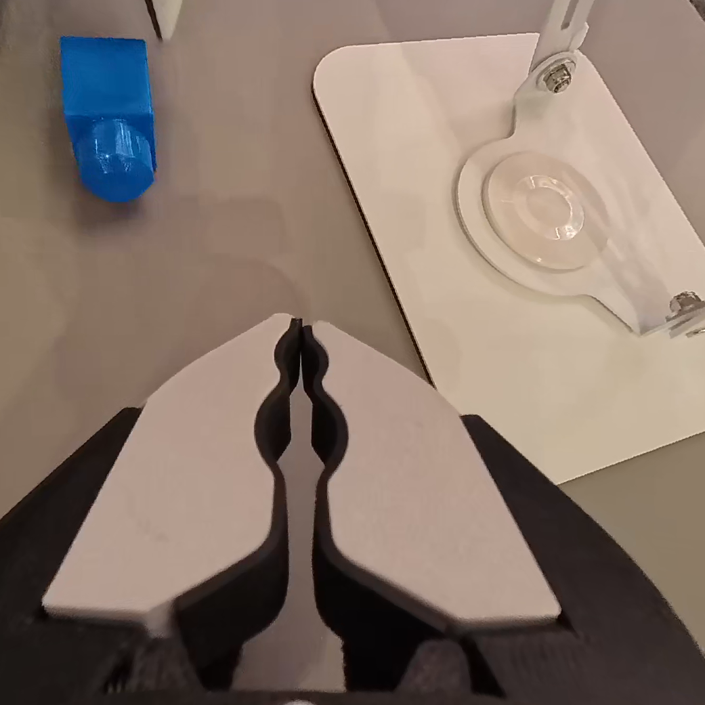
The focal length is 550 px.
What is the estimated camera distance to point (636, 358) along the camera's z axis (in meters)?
0.253

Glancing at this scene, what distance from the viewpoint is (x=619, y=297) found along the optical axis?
0.258 m

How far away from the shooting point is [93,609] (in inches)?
2.42

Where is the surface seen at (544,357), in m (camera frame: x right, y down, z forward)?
(0.079, 0.002, 0.240)

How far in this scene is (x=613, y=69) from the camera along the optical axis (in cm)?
33.3

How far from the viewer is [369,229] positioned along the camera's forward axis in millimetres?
240

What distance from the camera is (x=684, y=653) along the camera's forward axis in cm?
6.5

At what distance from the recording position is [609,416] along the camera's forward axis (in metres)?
0.238

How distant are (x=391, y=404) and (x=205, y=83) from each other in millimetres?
213

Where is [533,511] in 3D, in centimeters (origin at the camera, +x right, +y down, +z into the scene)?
(2.5, 2.3, 8.1)

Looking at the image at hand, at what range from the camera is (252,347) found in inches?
4.40

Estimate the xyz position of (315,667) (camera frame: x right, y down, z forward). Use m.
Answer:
(-0.013, 0.101, 0.173)

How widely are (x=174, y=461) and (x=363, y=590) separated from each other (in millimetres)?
35

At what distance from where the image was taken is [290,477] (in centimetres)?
19.4
